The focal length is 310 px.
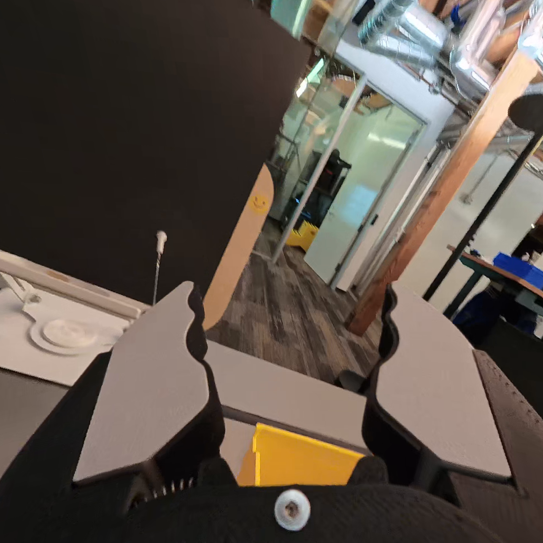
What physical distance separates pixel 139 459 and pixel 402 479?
2.24 inches

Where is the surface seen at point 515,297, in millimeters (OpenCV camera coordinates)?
(1625, 183, 1889)

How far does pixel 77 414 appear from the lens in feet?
0.235

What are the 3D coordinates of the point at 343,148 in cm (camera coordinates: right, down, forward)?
(120.6, -194.3, 506.3)

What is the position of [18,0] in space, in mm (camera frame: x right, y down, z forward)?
(-243, -259, 346)

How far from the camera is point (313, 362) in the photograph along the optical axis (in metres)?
2.188

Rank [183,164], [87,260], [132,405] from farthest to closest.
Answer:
1. [183,164]
2. [87,260]
3. [132,405]

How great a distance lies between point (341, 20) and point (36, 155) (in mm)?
3260

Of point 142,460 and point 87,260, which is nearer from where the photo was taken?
point 142,460

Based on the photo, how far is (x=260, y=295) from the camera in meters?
2.932

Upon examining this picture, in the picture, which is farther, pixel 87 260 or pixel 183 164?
pixel 183 164

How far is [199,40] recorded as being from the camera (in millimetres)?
406

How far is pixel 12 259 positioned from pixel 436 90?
4.269 m

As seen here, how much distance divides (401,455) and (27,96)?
439 mm

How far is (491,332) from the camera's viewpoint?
107.9cm

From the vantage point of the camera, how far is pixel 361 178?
14.846 ft

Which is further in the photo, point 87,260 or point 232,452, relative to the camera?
point 232,452

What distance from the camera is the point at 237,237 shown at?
383 mm

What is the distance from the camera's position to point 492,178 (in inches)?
181.14

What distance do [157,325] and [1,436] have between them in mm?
336

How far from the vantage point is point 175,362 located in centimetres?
8.4

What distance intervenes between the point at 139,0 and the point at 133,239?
0.897 feet

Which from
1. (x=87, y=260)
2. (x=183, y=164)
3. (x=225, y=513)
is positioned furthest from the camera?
(x=183, y=164)
